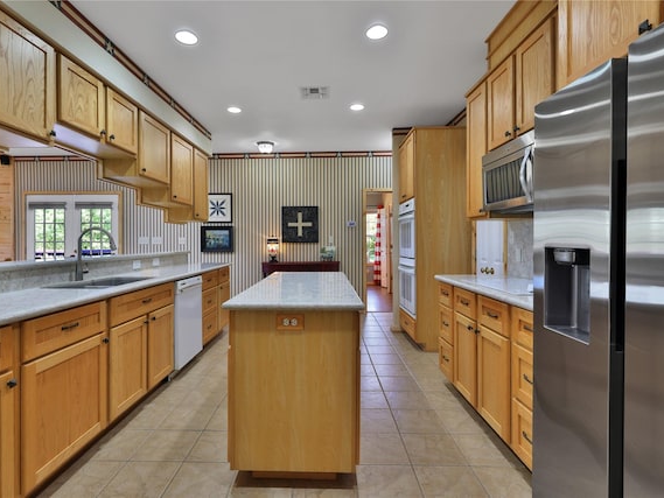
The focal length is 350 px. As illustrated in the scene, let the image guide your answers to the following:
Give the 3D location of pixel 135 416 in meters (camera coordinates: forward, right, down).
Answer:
(2.41, -1.36, 1.16)

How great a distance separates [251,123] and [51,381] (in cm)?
365

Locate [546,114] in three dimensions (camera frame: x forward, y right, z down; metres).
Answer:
(1.38, 0.82, -0.52)

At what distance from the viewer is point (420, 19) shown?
2.45 meters

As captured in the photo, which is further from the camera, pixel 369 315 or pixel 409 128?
pixel 369 315

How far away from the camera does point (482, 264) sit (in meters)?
3.68

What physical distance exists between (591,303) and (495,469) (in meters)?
1.23

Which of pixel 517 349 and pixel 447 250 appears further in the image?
pixel 447 250

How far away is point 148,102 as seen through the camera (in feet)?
10.5

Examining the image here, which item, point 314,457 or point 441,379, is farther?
point 441,379

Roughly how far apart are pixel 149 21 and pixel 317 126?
8.13 ft

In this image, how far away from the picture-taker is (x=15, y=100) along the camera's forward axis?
1.85m

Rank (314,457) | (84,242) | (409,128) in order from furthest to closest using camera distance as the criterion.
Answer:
(84,242) > (409,128) > (314,457)

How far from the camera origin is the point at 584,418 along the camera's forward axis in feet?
3.94

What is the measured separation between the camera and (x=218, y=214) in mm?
6149

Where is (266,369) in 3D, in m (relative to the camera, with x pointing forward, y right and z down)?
(1.70, -0.32, 0.58)

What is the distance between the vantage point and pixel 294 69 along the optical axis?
10.2ft

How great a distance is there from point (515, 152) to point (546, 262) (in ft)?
3.53

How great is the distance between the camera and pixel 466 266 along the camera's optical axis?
13.1 feet

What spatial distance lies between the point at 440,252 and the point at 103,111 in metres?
3.41

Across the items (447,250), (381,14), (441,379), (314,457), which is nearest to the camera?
(314,457)

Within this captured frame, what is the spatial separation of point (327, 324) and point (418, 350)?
2620 millimetres

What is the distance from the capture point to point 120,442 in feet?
6.83
